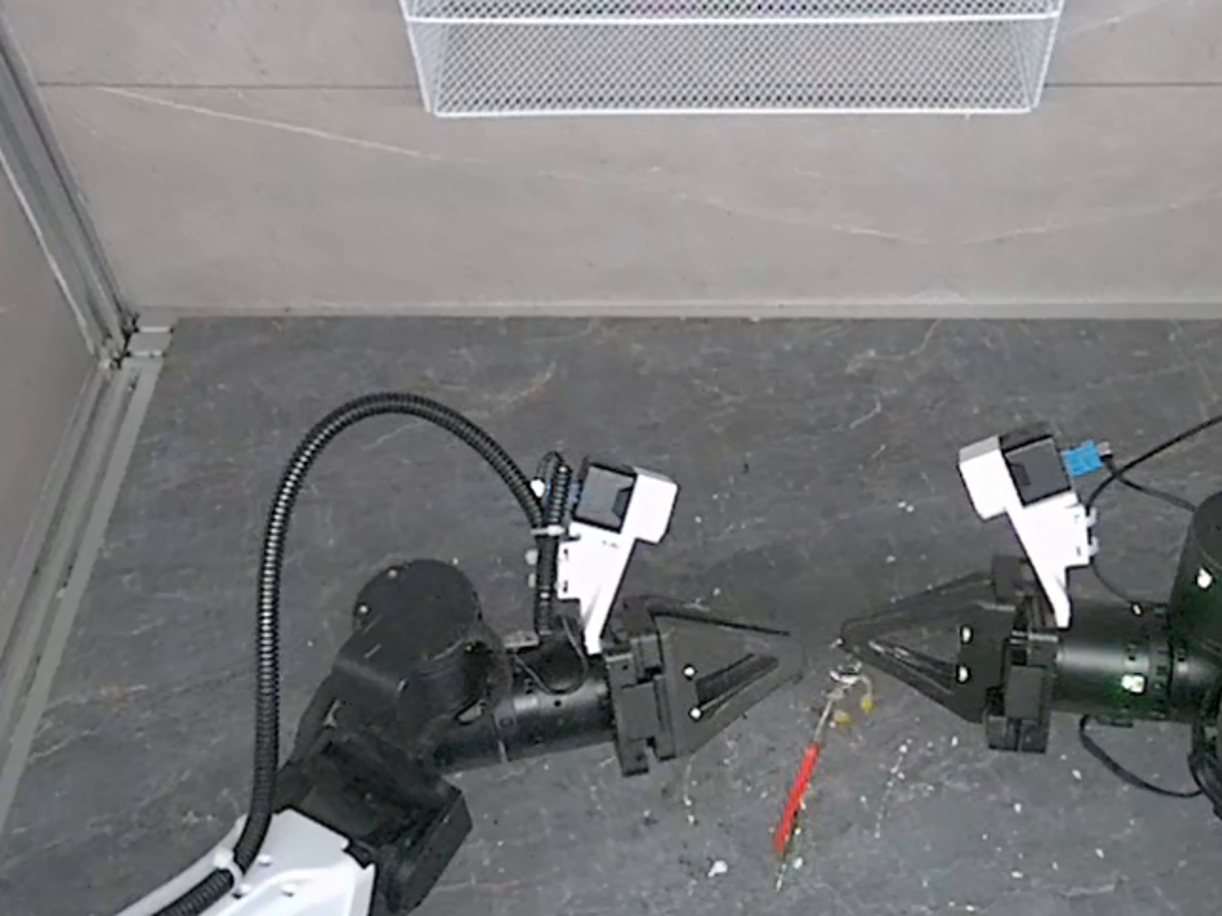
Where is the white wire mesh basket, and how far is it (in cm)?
(654, 19), 94.8 cm
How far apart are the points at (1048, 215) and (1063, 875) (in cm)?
55.6
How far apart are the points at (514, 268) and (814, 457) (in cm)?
32.8
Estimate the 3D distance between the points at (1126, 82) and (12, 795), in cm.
96.7
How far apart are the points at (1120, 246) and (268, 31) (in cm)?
72.0
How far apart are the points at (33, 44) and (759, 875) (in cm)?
82.1
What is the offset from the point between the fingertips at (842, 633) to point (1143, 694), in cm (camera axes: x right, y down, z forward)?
14.3, 2.5, -3.0
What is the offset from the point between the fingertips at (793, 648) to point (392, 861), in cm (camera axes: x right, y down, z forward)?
-18.3, 7.8, -10.4
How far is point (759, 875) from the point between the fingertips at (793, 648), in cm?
26.1
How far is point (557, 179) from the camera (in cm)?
115.8
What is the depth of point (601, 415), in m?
1.17
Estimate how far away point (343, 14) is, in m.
1.02
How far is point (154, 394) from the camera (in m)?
1.18
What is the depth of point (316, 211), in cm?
117.3
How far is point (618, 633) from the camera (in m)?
0.67
